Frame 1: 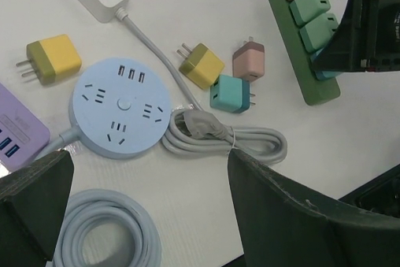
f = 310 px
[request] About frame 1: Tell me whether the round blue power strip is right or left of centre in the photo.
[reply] left
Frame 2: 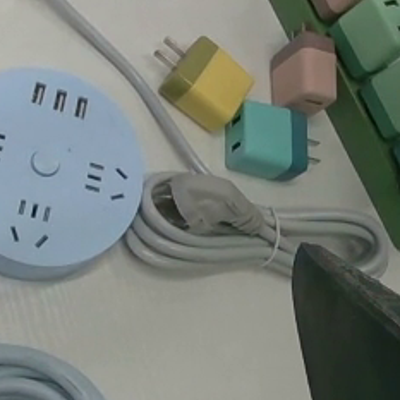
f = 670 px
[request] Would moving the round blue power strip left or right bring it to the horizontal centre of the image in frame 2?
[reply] right
